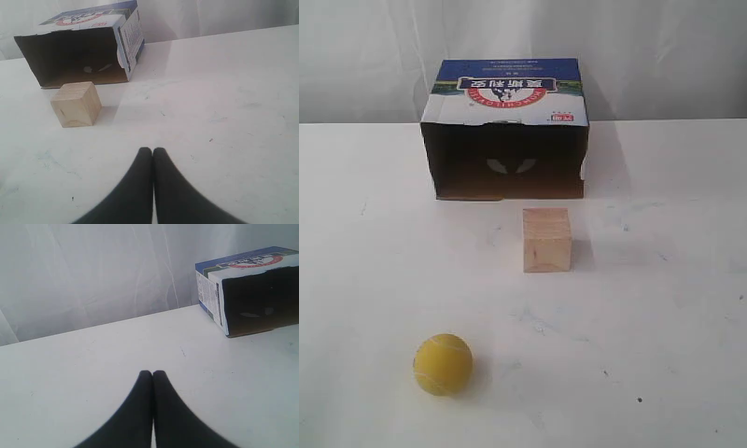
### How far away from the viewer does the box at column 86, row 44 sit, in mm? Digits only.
695

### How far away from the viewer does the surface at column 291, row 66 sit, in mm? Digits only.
469

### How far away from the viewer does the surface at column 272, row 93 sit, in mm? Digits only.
408

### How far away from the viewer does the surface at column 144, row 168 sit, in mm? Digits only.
94

